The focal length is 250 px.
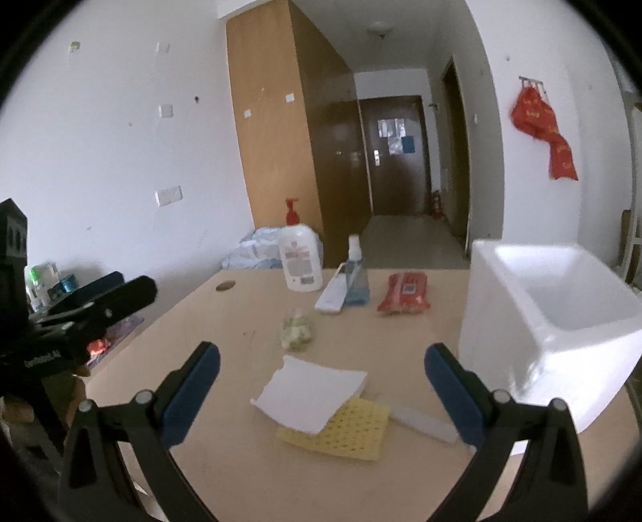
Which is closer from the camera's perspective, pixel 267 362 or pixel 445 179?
pixel 267 362

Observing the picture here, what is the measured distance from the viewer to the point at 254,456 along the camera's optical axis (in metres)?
0.20

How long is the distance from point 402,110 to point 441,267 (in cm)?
268.0

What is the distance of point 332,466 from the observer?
187 mm

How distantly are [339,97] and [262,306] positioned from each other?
2.59 m

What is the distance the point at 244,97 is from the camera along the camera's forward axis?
143.5 cm

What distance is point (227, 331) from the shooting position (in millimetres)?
426

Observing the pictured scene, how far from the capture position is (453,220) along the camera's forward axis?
2.66 meters

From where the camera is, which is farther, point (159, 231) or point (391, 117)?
point (391, 117)

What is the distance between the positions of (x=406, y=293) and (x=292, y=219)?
0.25 m

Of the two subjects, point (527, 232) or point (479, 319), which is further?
point (527, 232)

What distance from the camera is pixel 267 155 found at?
161.1cm

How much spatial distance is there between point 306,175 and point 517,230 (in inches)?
58.06

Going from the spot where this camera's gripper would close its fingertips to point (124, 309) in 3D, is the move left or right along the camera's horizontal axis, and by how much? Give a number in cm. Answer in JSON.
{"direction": "left", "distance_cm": 11.3}

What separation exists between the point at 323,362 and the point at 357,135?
346.2cm

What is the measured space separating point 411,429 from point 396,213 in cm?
402.0

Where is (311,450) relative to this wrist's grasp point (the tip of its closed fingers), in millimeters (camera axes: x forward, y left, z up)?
(78, 12, -148)

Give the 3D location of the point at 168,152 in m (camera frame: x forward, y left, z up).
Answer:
(1.064, 0.860, 0.677)

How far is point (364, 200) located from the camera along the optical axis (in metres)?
3.35

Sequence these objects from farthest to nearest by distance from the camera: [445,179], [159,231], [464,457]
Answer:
1. [445,179]
2. [159,231]
3. [464,457]

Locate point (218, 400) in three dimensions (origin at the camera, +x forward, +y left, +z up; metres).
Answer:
(0.279, 0.138, -0.172)

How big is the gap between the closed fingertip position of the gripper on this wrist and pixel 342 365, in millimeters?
211

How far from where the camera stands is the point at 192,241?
1.32m

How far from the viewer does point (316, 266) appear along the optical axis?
0.49m

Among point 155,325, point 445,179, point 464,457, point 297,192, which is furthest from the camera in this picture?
point 445,179

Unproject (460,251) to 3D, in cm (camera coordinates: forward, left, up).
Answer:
(232.2, -147.8, 23.2)

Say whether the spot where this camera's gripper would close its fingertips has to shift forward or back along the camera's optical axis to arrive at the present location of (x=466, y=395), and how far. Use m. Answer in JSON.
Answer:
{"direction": "back", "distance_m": 0.064}
